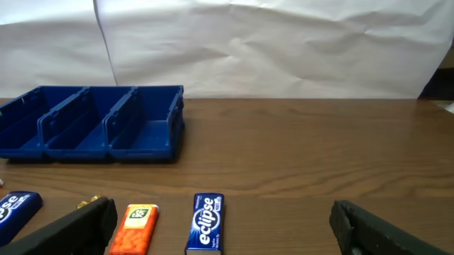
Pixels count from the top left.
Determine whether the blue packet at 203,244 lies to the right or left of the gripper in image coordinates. left
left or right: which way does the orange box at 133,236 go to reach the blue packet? right
